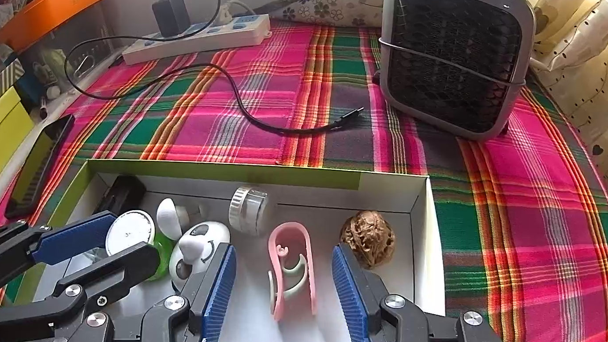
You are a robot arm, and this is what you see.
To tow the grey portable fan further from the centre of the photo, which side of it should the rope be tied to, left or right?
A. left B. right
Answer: B. right
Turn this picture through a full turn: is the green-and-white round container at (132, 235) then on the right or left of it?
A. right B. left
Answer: B. left
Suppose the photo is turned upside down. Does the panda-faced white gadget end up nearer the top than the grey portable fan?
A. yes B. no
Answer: A. yes
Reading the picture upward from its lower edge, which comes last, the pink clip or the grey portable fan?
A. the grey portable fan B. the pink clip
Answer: A. the grey portable fan
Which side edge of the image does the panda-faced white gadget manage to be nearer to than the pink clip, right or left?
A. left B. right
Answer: A. left
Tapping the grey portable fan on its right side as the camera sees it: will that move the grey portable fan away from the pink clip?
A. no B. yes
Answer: A. no
